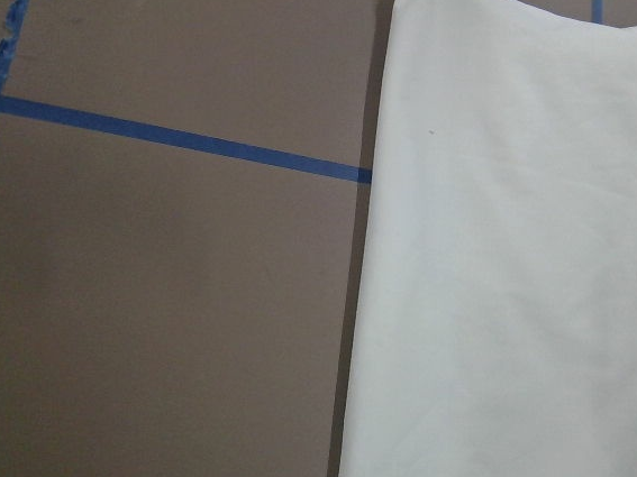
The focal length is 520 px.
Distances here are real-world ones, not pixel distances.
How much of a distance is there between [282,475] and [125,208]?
0.178m

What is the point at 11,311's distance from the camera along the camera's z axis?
281 mm

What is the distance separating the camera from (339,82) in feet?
1.140

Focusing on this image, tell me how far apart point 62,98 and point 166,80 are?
6.0 centimetres

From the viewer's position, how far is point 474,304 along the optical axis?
34.1 centimetres

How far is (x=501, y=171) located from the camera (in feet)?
1.194

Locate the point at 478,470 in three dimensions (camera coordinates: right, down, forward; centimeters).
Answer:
(9.9, 14.5, 32.3)

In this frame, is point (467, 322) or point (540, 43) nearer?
point (467, 322)

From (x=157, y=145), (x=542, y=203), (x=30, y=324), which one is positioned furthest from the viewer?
(x=542, y=203)

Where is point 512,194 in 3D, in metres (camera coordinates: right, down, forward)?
(0.136, -0.031, 0.362)

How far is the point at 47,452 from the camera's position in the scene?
0.900 feet

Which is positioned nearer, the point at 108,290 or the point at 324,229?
the point at 108,290

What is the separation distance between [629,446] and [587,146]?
0.702 feet

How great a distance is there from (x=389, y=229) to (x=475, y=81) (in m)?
0.133

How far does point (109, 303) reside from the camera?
293 mm

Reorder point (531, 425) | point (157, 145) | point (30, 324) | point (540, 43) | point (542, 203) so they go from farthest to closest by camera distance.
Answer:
point (540, 43) → point (542, 203) → point (531, 425) → point (157, 145) → point (30, 324)

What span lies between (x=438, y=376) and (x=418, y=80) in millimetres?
200

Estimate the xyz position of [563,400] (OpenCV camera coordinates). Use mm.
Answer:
(163, 108, 344)

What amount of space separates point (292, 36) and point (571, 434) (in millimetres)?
321

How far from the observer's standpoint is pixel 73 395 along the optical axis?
0.922 feet

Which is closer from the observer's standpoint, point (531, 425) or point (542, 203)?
point (531, 425)

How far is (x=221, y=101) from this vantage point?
32.6cm

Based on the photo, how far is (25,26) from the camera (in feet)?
1.009
